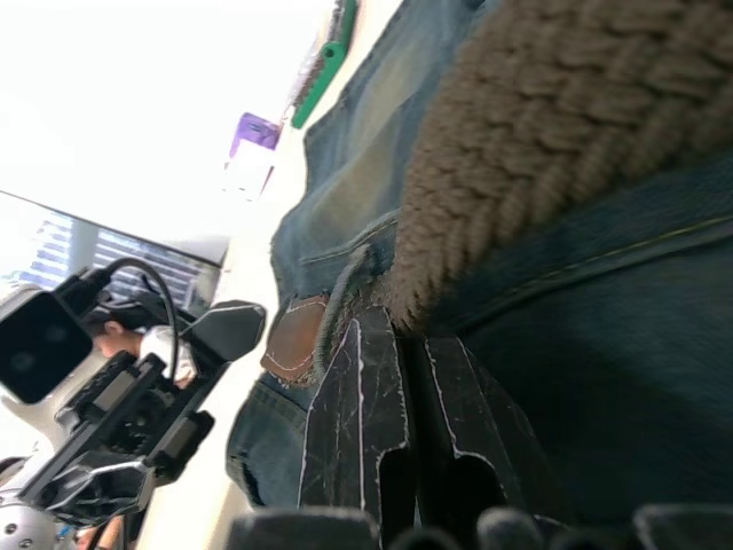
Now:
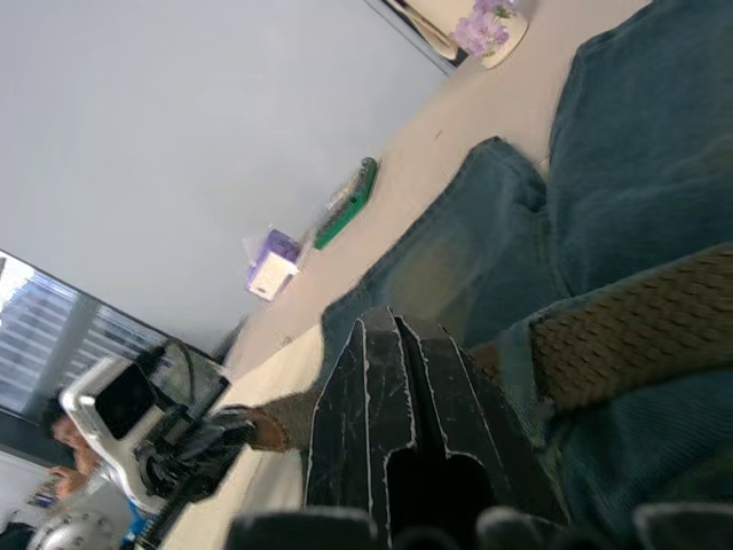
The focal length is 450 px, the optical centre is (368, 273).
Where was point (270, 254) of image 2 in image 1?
[243, 143]
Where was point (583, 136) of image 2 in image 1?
out of view
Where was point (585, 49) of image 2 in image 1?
out of view
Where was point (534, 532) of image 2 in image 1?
on the gripper
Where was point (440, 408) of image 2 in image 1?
on the gripper
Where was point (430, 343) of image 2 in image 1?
on the gripper
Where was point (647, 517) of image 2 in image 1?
on the gripper
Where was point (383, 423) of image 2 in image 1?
on the gripper
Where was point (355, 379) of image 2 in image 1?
on the gripper
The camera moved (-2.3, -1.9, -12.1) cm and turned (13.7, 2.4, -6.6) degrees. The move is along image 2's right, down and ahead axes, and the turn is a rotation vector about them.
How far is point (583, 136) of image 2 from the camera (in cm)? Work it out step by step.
Same point in image 1: out of view, so can't triangulate
Estimated depth ≈ 26.6 cm
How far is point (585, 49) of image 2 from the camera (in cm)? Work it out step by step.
Same point in image 1: out of view, so can't triangulate
Estimated depth ≈ 31.8 cm
